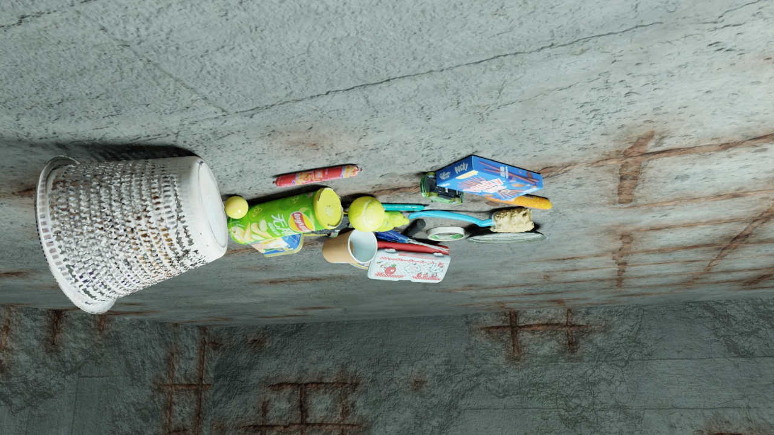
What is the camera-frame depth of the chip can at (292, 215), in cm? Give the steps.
Edges: (228, 228), (341, 205)
True span across the view ≈ 20.7 cm
Span in pixels = √((341 - 228)² + (228 - 205)²) = 115 px
Focal length ≈ 550 px
Depth = focal length · true span / span in pixels = 550 · 20.7 / 115 = 99.0 cm
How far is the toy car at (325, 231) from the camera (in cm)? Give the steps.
Edges: (306, 236), (347, 213)
True span across the view ≈ 9.1 cm
Span in pixels = √((347 - 306)² + (236 - 213)²) = 47 px
Depth = focal length · true span / span in pixels = 550 · 9.1 / 47 = 106.5 cm
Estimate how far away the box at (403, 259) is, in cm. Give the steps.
Edges: (371, 260), (448, 266)
True span across the view ≈ 18.2 cm
Span in pixels = √((448 - 371)² + (266 - 260)²) = 77 px
Depth = focal length · true span / span in pixels = 550 · 18.2 / 77 = 130.0 cm
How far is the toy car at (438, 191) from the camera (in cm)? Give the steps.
Edges: (422, 176), (461, 204)
True span across the view ≈ 7.8 cm
Span in pixels = √((461 - 422)² + (204 - 176)²) = 48 px
Depth = focal length · true span / span in pixels = 550 · 7.8 / 48 = 89.4 cm
